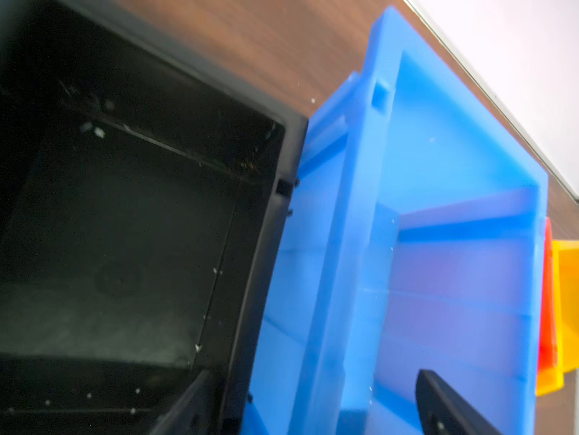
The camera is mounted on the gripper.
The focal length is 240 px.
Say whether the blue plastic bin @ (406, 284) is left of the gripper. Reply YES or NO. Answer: NO
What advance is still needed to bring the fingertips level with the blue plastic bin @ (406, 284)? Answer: 119 mm
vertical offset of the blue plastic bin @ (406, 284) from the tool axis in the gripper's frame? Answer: down by 50 mm
